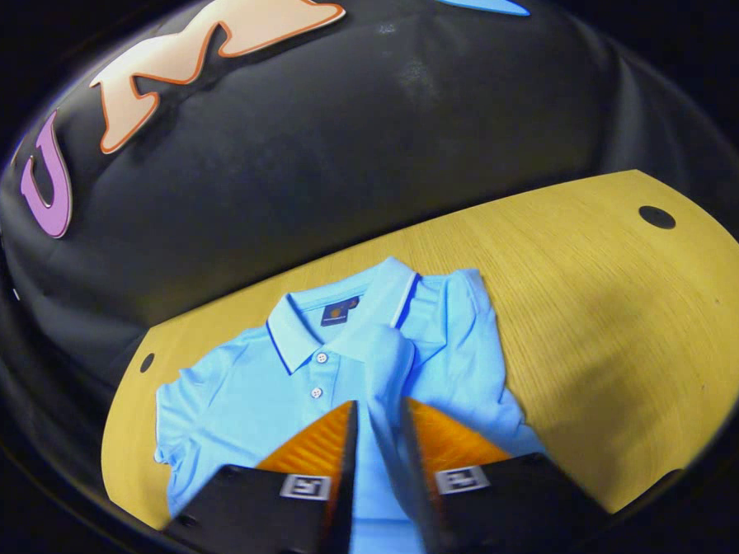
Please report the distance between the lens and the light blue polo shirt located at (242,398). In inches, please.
8 in.
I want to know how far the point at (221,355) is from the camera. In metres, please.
0.27 m.
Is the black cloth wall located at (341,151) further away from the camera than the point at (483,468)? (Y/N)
Y.
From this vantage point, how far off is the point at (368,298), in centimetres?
25 cm.
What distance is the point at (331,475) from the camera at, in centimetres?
7 cm.
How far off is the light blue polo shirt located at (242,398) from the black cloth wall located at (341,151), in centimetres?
30 cm.
